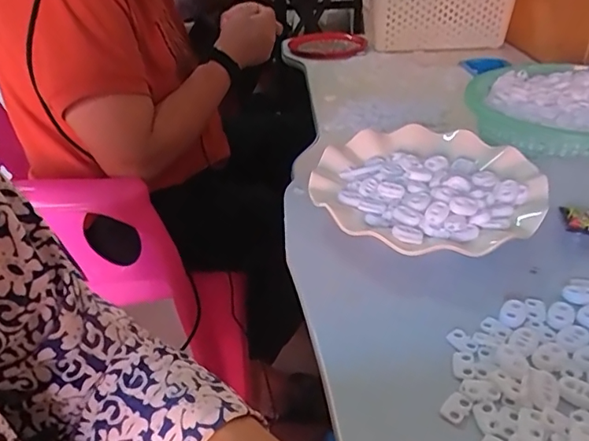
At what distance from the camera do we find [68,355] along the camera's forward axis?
0.272 meters

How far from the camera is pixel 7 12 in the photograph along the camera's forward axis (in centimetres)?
65.0

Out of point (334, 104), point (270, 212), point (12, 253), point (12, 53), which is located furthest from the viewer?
point (270, 212)

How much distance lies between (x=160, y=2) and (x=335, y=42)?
1.461 feet

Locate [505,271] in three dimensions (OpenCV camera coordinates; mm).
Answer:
(143, 34, 352)

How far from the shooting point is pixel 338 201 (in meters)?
0.418

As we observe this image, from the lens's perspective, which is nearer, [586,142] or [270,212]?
[586,142]

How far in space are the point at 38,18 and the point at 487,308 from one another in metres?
0.612

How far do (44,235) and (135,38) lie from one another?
51.2 cm

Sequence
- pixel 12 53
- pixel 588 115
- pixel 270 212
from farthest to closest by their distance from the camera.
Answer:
pixel 270 212 > pixel 12 53 > pixel 588 115

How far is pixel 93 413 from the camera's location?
0.279 metres

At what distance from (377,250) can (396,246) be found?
0.014 m

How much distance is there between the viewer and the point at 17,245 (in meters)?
0.247

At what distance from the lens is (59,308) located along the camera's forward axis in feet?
0.876

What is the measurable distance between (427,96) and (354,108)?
0.249 metres

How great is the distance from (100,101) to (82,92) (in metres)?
0.024

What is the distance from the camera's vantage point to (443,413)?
27.6cm

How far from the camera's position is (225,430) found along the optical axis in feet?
0.808

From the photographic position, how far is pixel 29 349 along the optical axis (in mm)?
261

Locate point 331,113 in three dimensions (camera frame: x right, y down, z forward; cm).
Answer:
(6.0, -17.2, 83.3)

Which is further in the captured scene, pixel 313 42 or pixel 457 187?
pixel 313 42

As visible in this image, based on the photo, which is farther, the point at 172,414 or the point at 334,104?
the point at 334,104

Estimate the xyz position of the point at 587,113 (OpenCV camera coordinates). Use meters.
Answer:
(0.323, -0.119, 0.574)
